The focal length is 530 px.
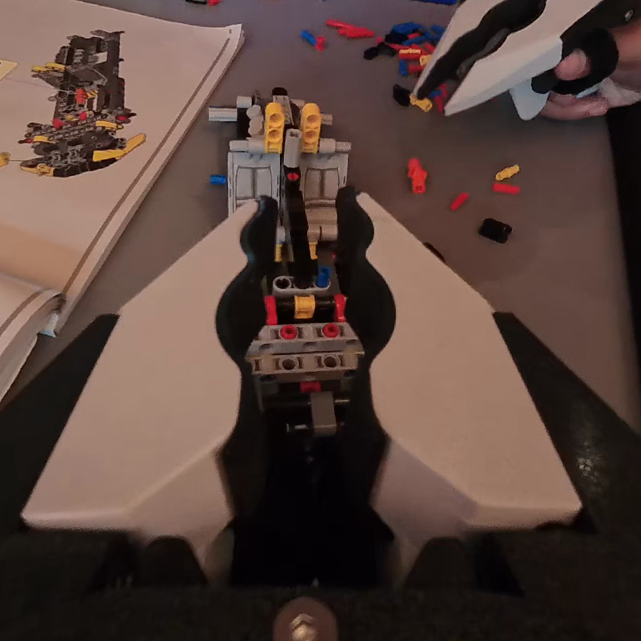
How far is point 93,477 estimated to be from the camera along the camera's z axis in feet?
0.229

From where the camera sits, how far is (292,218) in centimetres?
21.9

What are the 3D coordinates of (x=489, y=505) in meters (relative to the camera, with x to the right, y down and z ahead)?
(0.021, 0.022, 0.068)

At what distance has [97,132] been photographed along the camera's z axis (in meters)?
0.287

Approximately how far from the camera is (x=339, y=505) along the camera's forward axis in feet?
0.609

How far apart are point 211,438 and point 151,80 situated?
1.038 feet

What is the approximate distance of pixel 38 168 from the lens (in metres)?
0.262

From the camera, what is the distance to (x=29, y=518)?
0.066 meters

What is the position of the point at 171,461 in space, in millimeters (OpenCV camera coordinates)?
(-20, 18, 72)

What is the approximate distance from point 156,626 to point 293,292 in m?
0.159

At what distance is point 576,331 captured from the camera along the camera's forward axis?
25.5 centimetres

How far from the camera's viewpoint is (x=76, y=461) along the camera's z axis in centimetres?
7.2

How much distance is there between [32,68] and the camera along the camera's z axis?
0.316m

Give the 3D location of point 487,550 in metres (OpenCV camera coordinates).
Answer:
(0.019, 0.026, 0.066)
